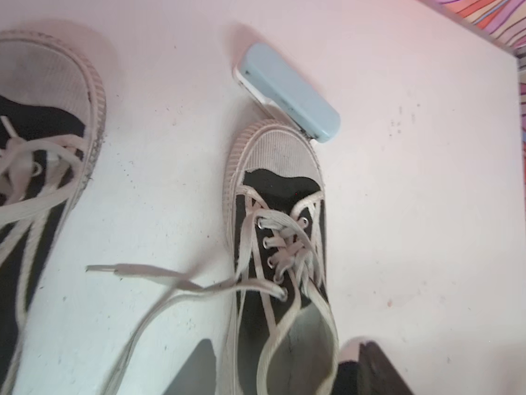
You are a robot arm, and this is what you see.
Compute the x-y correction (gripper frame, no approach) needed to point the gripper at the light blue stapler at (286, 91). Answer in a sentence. Shift 4 millimeters right and 30 millimeters up.
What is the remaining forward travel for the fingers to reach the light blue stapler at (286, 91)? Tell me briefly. Approx. 213 millimeters.
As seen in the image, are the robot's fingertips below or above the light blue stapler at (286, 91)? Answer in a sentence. The robot's fingertips appear below the light blue stapler at (286, 91) in the image.
